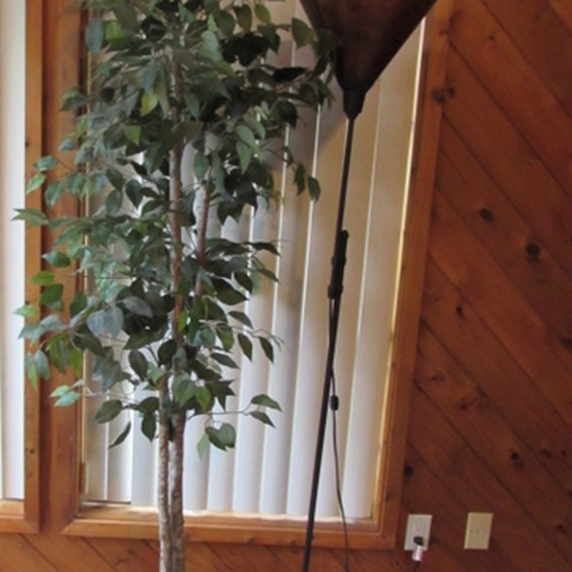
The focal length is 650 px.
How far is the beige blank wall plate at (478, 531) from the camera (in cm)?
181.0
